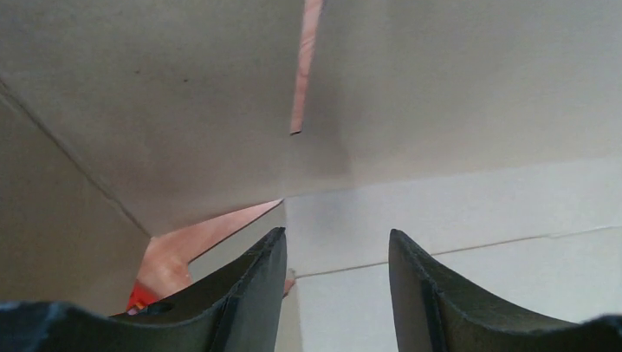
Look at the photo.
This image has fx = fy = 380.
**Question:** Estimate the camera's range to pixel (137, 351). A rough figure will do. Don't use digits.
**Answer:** Five centimetres

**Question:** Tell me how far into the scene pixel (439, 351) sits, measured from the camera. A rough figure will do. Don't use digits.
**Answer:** Seven centimetres

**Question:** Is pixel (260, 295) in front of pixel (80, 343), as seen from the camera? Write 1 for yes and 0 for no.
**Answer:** 0

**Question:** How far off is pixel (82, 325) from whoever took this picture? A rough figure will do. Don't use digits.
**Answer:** Four centimetres

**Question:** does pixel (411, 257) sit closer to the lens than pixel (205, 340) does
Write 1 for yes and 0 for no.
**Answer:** 0

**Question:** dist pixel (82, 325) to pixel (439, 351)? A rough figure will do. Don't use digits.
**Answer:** Six centimetres

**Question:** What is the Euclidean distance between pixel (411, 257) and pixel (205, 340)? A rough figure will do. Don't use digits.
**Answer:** Seven centimetres

